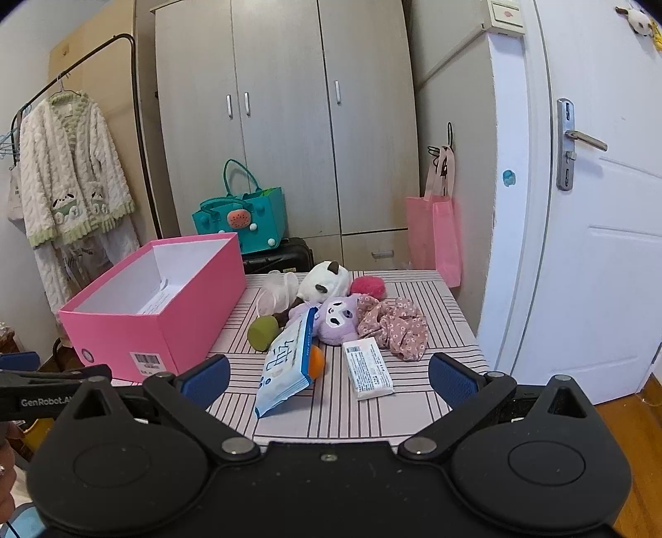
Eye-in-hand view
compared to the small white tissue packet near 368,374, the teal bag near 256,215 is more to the left in this shot.
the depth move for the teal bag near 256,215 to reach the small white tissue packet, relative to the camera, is closer
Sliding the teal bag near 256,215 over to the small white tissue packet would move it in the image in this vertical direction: down.
